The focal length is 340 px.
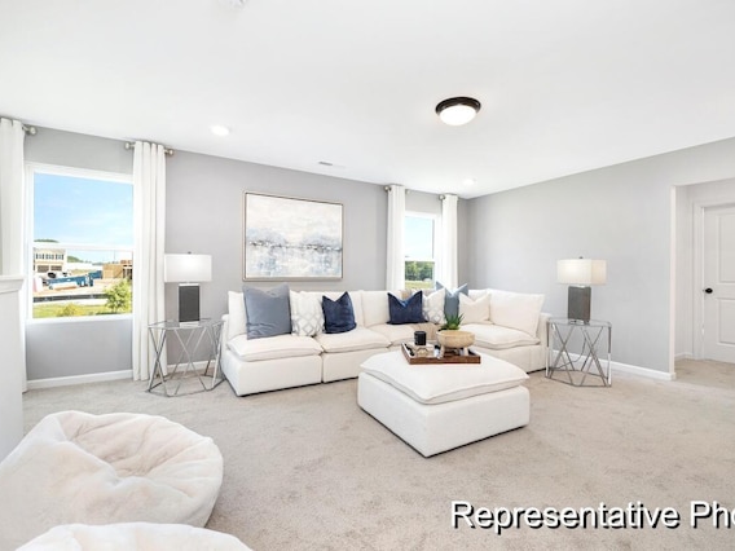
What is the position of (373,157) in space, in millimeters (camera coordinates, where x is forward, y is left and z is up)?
(4091, -81, 1408)

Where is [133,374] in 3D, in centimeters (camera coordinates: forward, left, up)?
(378, 247, -105)

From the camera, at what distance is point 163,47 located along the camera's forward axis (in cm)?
219

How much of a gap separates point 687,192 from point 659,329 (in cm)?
226

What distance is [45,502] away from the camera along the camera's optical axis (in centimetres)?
124

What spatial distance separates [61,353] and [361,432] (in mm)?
3252

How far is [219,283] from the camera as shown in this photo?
4294 mm

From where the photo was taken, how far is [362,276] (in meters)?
5.25

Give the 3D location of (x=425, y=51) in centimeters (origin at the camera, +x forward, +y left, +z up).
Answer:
(210, -36, 138)

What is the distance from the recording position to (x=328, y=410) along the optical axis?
9.57ft

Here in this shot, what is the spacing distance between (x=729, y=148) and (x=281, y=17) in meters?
4.32

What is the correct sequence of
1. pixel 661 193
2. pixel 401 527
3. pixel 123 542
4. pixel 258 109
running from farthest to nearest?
pixel 661 193
pixel 258 109
pixel 401 527
pixel 123 542

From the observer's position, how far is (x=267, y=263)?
4542 mm

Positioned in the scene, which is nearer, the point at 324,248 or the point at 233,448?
the point at 233,448

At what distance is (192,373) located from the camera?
402 cm

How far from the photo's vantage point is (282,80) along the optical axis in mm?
2517

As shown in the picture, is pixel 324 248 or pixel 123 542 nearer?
pixel 123 542

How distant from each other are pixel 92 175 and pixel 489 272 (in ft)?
18.2

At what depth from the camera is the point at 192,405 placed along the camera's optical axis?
3.07 m

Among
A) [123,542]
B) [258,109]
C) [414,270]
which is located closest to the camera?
[123,542]

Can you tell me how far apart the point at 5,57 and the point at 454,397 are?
3668mm

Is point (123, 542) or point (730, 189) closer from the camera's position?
point (123, 542)

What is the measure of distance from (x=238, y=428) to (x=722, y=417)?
3859 mm
